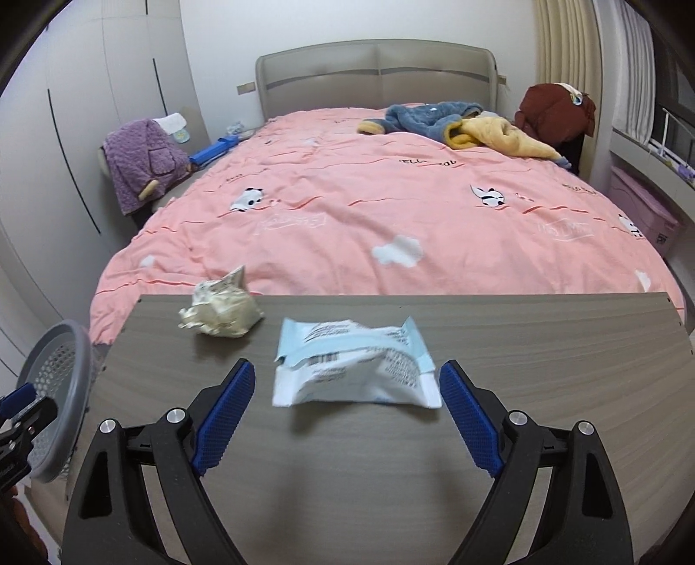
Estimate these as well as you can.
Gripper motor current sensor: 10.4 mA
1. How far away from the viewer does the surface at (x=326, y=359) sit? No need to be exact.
The surface at (x=326, y=359) sits about 16 centimeters away.
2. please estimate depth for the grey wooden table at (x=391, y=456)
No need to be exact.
Close to 15 centimeters.
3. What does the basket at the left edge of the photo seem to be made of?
It seems to be made of plastic.
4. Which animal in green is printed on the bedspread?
The animals printed on it are black-and-white pandas, not green ones.
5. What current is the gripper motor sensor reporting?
10.4 mA
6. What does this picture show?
A two-fingered gripper with blue pads reaches over a table holding a flat packet and a crumpled ball, with a bed and other bedroom furnishings behind it.
